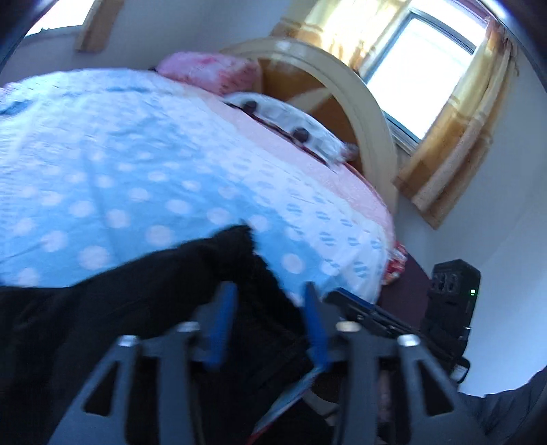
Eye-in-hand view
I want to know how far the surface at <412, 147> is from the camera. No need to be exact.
86 cm.

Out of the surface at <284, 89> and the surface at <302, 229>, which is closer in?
The surface at <302, 229>.

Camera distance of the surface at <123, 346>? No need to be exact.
6 cm.

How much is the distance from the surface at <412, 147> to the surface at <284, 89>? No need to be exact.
82 cm.

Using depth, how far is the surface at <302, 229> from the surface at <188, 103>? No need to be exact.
64 cm.

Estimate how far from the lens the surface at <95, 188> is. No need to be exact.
21 cm.

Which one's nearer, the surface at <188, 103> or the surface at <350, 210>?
The surface at <350, 210>.

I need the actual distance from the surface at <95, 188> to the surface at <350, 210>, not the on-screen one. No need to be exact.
49 cm.

